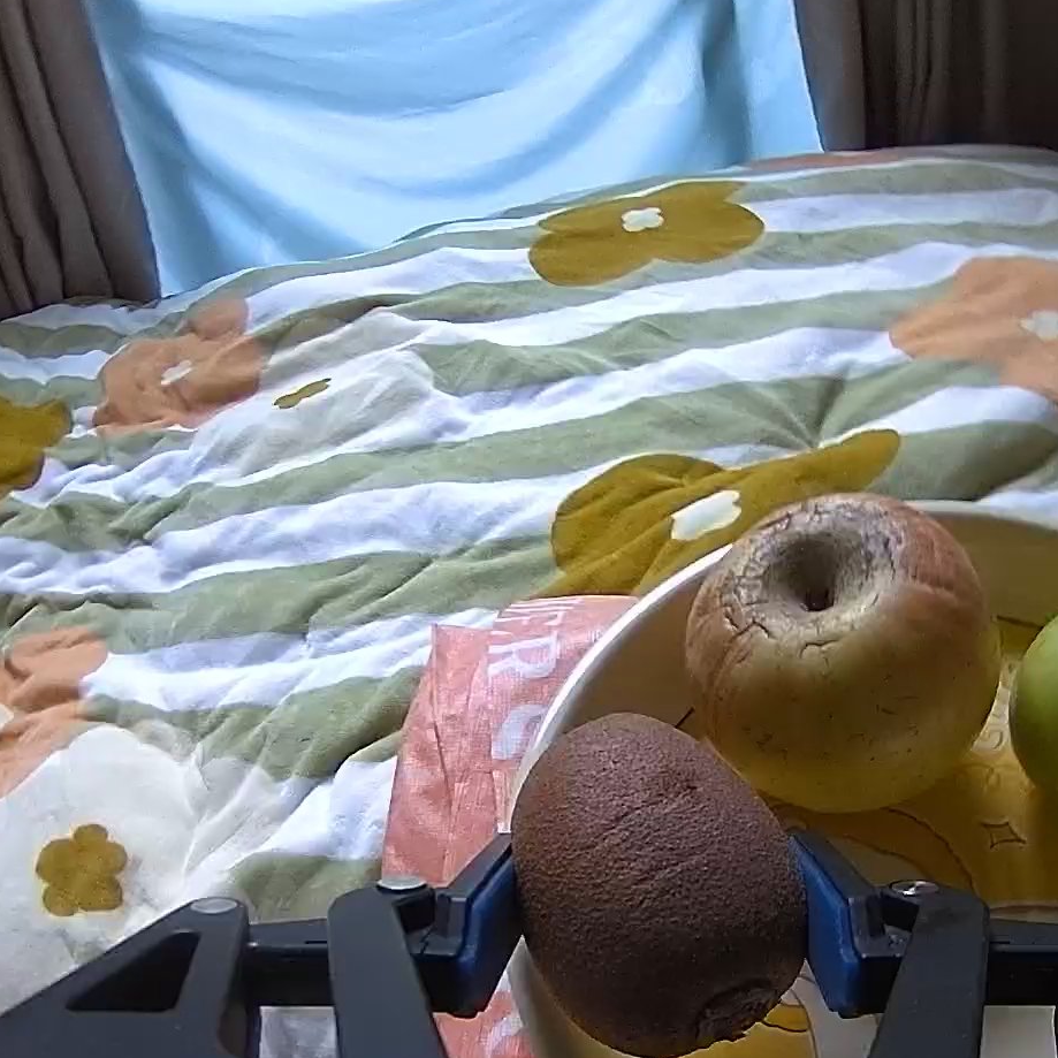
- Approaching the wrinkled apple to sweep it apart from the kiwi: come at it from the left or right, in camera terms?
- left
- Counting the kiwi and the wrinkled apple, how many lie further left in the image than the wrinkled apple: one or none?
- one
